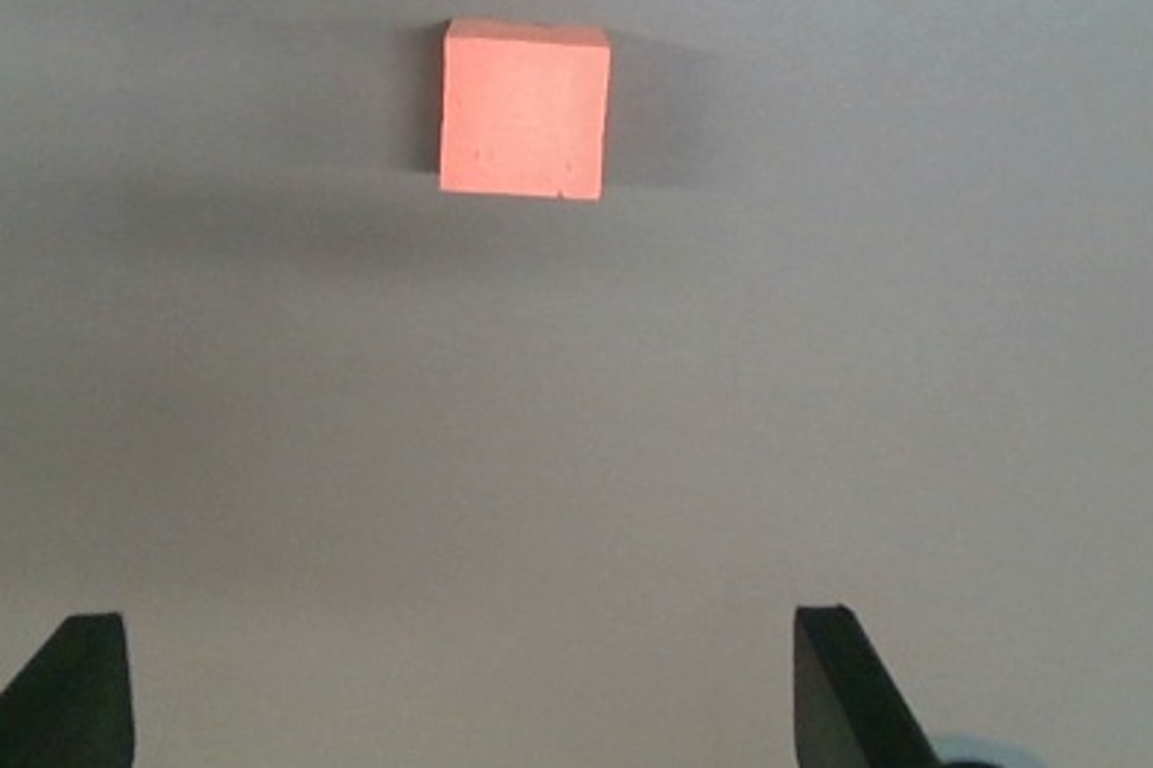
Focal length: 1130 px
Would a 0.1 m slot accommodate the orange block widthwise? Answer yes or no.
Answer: Yes
